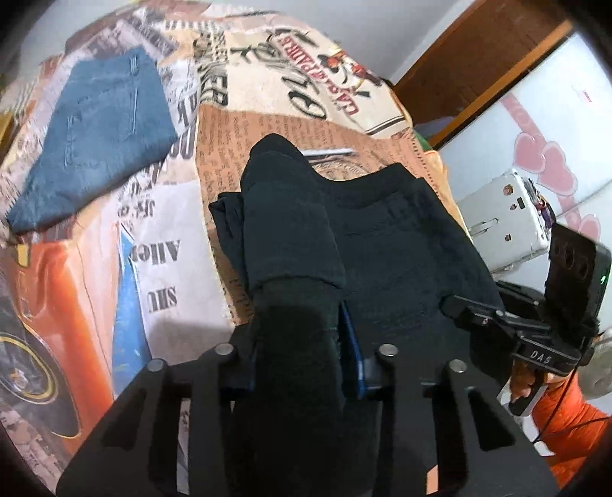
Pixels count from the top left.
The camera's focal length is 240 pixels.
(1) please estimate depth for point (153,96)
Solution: Roughly 21 cm
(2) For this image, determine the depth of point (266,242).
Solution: Roughly 11 cm
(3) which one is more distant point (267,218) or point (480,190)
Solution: Point (480,190)
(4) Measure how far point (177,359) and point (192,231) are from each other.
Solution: Roughly 10 cm
